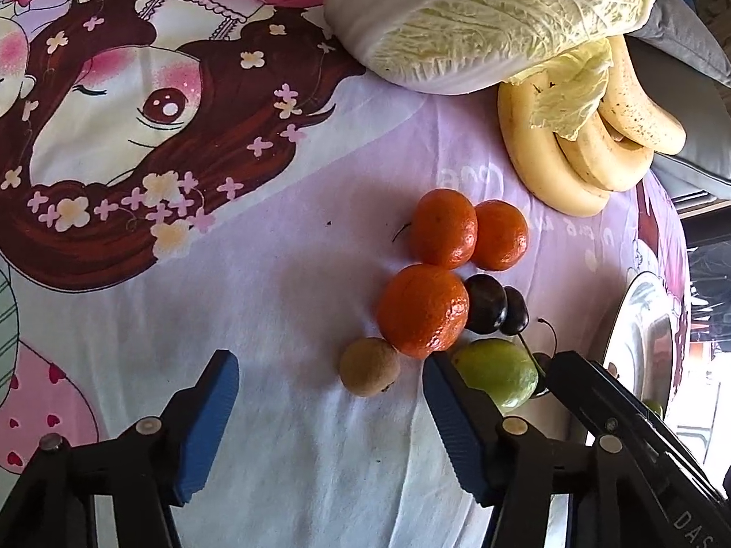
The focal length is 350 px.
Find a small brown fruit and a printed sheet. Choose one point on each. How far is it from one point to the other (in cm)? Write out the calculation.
Small brown fruit: pixel (368, 367), depth ≈ 13.7 cm
Printed sheet: pixel (99, 158), depth ≈ 12.6 cm
Gap across the image ≈ 14.6 cm
Depth gap = 13.7 - 12.6 = 1.1 cm
Total distance = √(gap across the image² + depth gap²) = √(14.6² + 1.1²) = 14.6 cm
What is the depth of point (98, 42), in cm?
12.4
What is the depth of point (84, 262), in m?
0.119
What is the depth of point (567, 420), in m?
0.199
